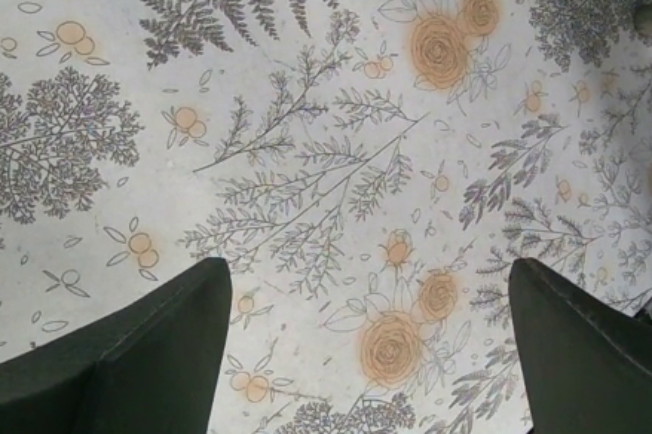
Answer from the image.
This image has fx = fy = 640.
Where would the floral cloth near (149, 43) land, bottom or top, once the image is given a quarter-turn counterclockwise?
bottom
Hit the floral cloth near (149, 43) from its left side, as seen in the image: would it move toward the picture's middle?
yes
